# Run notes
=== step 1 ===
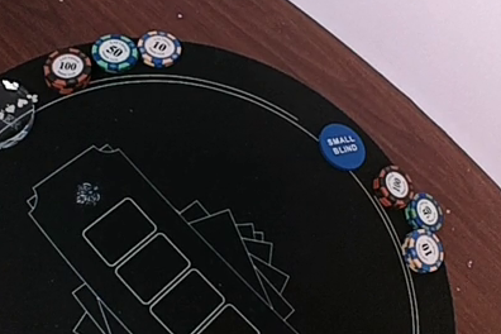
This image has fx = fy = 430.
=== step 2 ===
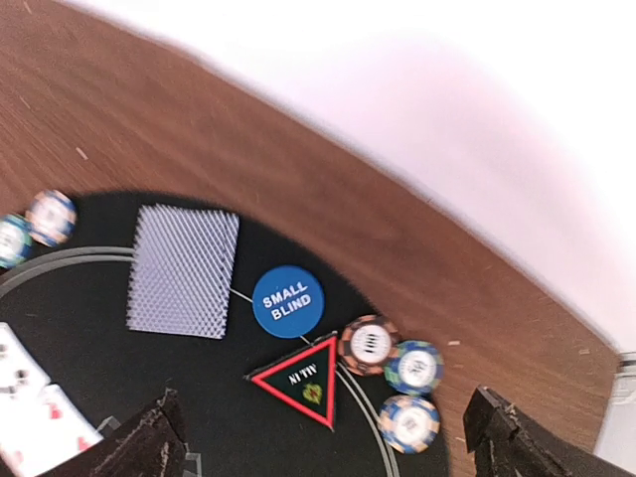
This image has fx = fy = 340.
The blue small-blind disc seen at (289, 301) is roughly 5 centimeters across.
